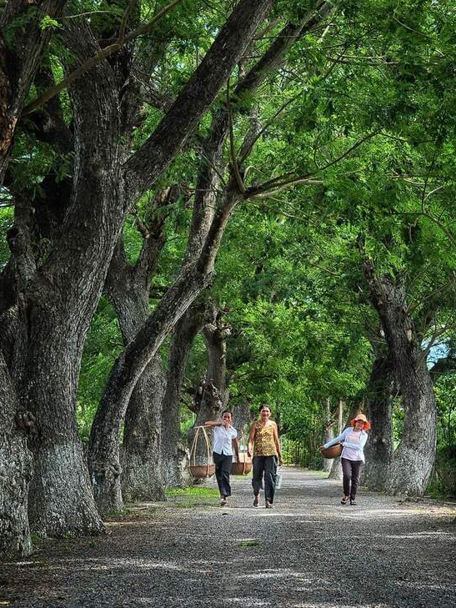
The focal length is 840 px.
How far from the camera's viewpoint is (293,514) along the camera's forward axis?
14.7 meters

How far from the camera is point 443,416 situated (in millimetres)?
24073

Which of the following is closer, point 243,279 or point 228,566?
point 228,566

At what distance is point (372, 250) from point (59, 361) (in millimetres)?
6575

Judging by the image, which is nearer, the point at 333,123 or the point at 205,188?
the point at 333,123

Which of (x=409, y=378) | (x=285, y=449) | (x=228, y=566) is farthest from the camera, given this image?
(x=285, y=449)

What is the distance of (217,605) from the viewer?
19.7 feet

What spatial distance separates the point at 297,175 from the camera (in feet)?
43.6

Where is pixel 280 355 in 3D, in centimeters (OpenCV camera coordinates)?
(177, 173, 2822)

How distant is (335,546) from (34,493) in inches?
139

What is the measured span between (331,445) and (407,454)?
4.15m

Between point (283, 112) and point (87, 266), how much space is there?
18.6ft

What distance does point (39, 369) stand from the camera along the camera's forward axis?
9827mm

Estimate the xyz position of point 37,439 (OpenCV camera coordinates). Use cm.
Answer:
(-222, 158, 990)

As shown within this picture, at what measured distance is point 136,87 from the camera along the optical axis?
12.5 m

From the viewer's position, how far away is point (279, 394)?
31.6 metres

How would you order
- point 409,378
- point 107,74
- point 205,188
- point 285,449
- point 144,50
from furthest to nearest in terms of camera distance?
point 285,449 > point 409,378 > point 205,188 > point 144,50 > point 107,74

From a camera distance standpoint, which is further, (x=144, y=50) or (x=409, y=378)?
(x=409, y=378)

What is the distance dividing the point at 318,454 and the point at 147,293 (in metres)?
34.6

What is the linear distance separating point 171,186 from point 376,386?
1032cm

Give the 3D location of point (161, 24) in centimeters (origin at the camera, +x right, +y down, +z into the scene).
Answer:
(-85, -356, 1056)

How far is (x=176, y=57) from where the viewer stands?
47.8 feet

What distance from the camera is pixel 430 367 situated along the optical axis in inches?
913
